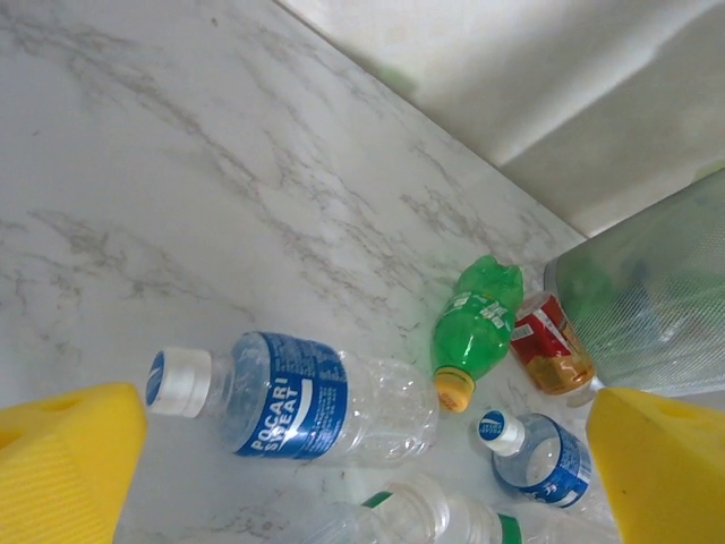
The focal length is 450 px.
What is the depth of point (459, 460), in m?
0.349
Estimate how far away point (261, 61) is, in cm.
39.8
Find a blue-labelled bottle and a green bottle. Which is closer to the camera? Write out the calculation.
Blue-labelled bottle: at (295, 399), depth ≈ 20.7 cm
Green bottle: at (476, 323), depth ≈ 35.3 cm
Comparison: 20.7 < 35.3
Closer: blue-labelled bottle
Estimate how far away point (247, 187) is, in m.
0.326
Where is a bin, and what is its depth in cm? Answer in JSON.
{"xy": [657, 295], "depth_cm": 46.7}
